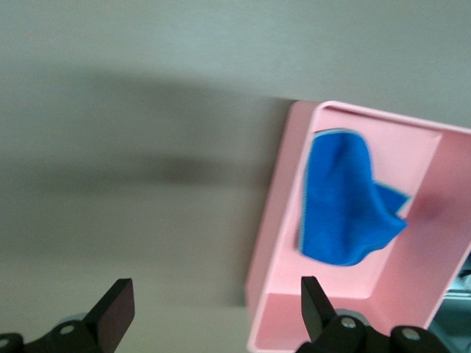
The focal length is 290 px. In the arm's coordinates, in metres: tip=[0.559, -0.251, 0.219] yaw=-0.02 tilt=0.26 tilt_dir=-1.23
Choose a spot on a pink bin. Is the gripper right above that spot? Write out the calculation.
Pink bin: at (272, 243)
Going straight down, the gripper lands at: (210, 163)
Gap right in the picture ≈ 0.069 m
Gap up in the picture ≈ -0.077 m
Picture right, in the arm's axes = (cos(yaw), sin(yaw)) = (cos(-0.02), sin(-0.02)) = (1.000, -0.020)
Picture up, in the arm's axes = (-sin(yaw), cos(yaw)) = (0.020, 1.000)
Move = gap right × picture right + gap up × picture up = 0.069 × (1.000, -0.020) + (-0.077) × (0.020, 1.000) = (0.067, -0.078) m
Goal = tip + move = (0.559, -0.251) + (0.067, -0.078) = (0.626, -0.329) m
Length of the move = √(0.067² + (-0.078)²) = 0.103 m
Lined up (within 0.02 m)? 0.103 ≥ 0.02, so no
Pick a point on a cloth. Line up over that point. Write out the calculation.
Cloth: at (342, 198)
Going straight down, the gripper lands at: (210, 163)
Gap right in the picture ≈ 0.177 m
Gap up in the picture ≈ -0.051 m
Picture right, in the arm's axes = (cos(yaw), sin(yaw)) = (cos(-0.02), sin(-0.02)) = (1.000, -0.020)
Picture up, in the arm's axes = (-sin(yaw), cos(yaw)) = (0.020, 1.000)
Move = gap right × picture right + gap up × picture up = 0.177 × (1.000, -0.020) + (-0.051) × (0.020, 1.000) = (0.176, -0.055) m
Goal = tip + move = (0.559, -0.251) + (0.176, -0.055) = (0.735, -0.306) m
Length of the move = √(0.176² + (-0.055)²) = 0.184 m
Lined up before the move (within 0.02 m)? 0.184 ≥ 0.02, so no
